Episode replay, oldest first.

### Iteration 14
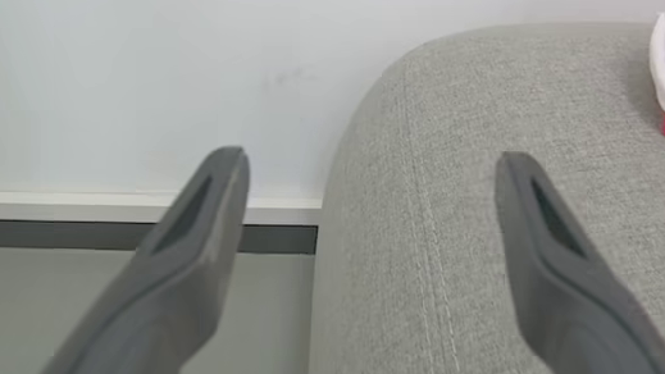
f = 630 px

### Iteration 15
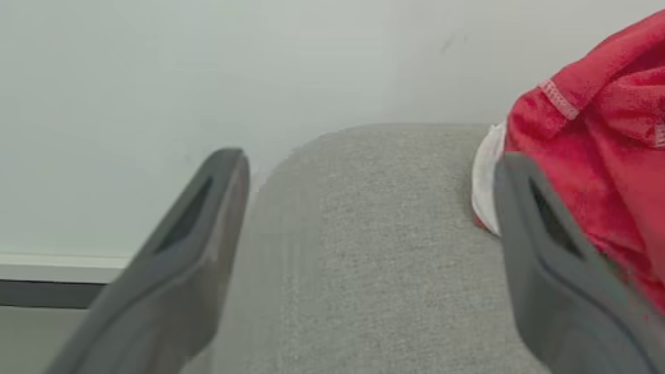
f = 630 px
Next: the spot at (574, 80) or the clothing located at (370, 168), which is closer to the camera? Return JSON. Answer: {"value": "spot at (574, 80)"}
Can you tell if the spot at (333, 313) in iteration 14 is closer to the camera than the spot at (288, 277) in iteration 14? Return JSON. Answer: {"value": true}
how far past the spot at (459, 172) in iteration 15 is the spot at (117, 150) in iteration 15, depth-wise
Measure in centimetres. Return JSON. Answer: {"value_cm": 23.6}
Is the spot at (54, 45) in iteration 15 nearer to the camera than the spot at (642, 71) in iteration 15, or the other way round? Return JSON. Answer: {"value": "spot at (642, 71) in iteration 15"}
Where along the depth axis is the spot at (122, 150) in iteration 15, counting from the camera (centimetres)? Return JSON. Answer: {"value_cm": 61.8}
